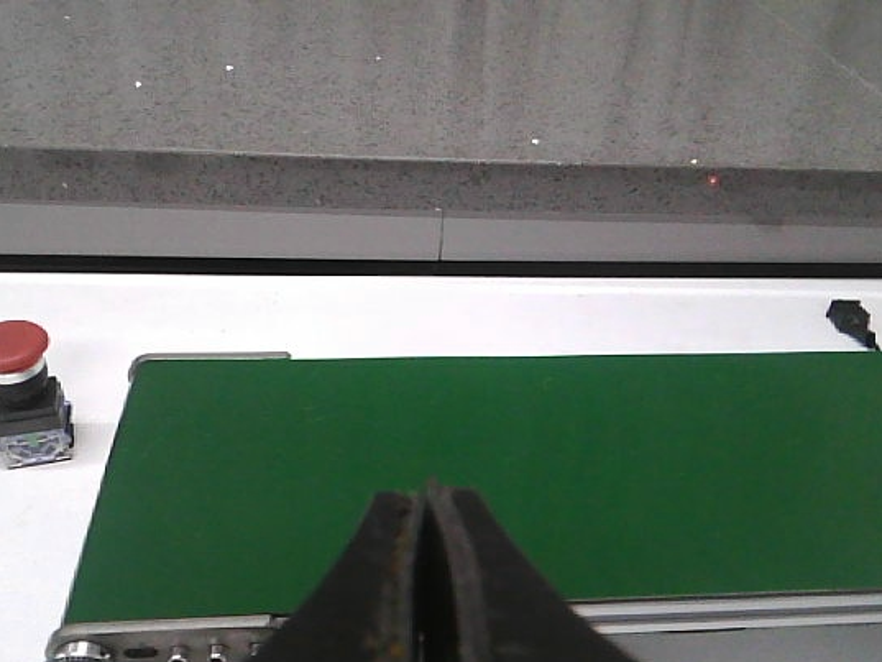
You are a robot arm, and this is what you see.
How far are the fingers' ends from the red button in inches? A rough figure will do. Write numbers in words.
fourteen inches

